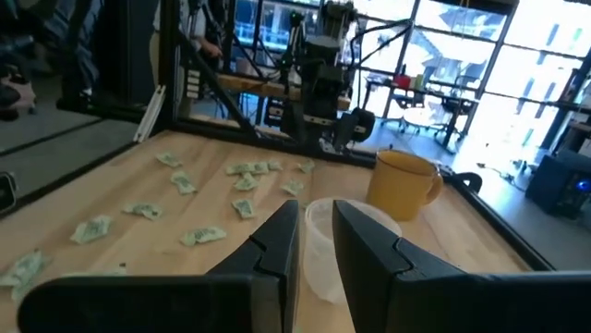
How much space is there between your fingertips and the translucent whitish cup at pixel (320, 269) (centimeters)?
About 22.5 centimetres.
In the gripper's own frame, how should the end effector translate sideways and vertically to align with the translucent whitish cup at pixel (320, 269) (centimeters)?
1.7 centimetres to the right, 15.7 centimetres down.
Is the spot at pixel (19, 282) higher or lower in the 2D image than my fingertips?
Lower.
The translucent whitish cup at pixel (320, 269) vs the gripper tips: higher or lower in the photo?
Lower.
